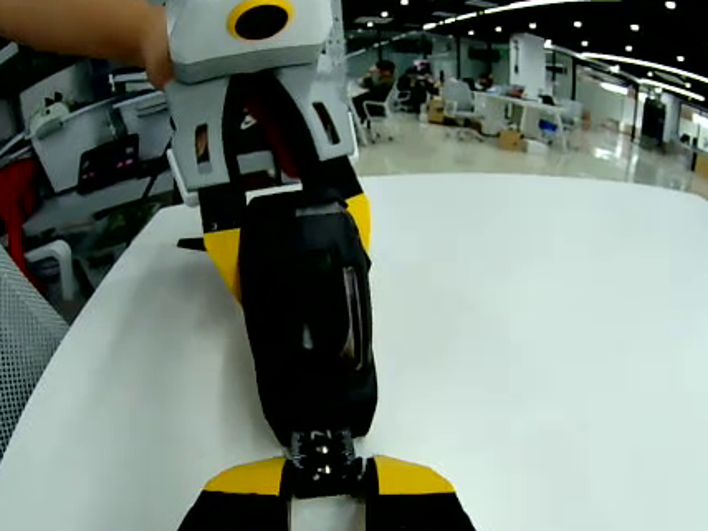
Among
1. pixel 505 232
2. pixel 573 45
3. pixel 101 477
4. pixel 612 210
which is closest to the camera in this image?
pixel 101 477

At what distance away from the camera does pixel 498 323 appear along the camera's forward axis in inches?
8.53

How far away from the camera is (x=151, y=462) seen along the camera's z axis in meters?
0.13

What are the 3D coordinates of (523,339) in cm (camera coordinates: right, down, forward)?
(10.8, 4.6, 20.1)

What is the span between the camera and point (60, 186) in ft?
3.10

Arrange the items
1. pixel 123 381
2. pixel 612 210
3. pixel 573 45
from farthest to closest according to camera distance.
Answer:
1. pixel 573 45
2. pixel 612 210
3. pixel 123 381

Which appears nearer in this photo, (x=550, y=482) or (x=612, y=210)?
(x=550, y=482)

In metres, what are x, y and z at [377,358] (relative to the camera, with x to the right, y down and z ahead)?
(0.014, 0.053, 0.196)

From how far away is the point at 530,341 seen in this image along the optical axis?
0.651ft

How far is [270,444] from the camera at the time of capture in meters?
0.14

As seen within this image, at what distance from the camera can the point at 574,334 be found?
201 millimetres

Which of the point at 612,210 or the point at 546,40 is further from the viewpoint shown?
the point at 546,40

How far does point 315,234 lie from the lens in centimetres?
13.2

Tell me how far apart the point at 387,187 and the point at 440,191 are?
0.237 feet

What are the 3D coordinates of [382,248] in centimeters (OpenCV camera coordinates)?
(2.6, -1.5, 31.1)

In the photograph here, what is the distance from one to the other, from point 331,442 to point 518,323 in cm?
15.3

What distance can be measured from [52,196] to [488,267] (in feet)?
4.84

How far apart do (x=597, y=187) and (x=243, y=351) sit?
2.040ft

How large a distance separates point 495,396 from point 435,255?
0.502 feet

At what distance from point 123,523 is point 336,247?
15.5 cm

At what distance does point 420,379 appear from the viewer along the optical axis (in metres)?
0.18

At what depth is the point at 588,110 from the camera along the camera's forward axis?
167.95 inches

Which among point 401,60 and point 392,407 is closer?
point 392,407
